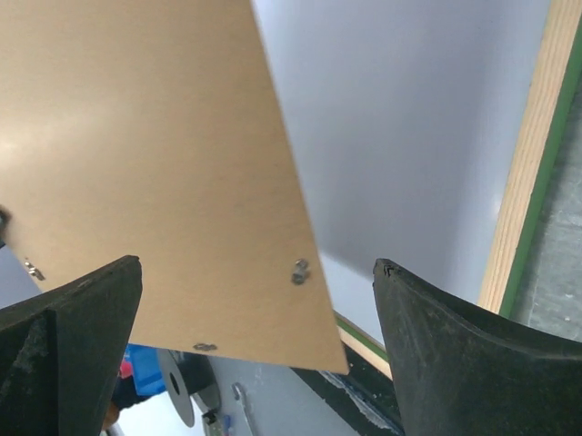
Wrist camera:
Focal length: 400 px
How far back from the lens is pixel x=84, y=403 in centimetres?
10.1
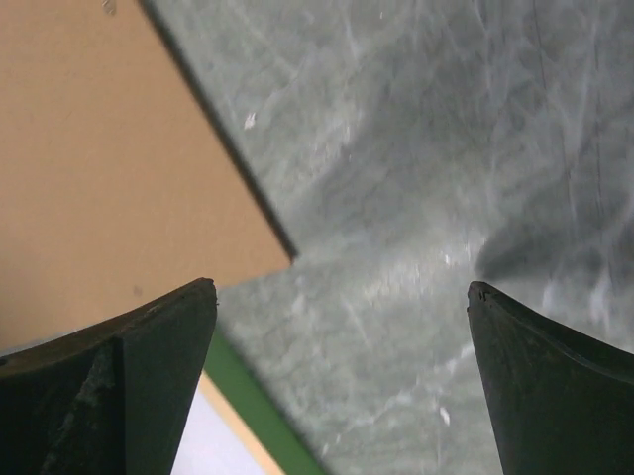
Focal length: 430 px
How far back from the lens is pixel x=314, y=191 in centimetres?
16.6
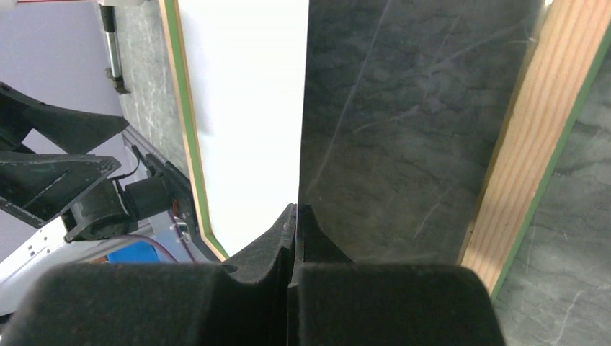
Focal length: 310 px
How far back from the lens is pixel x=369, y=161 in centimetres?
18.7
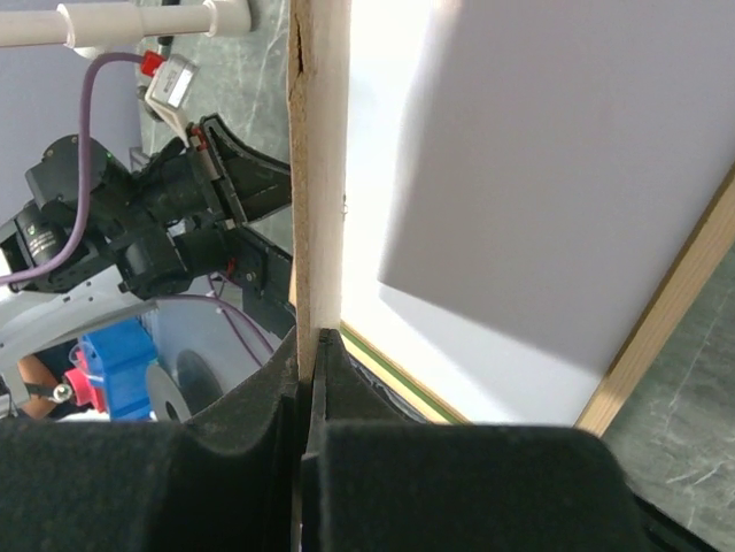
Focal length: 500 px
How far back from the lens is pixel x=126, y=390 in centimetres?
102.4
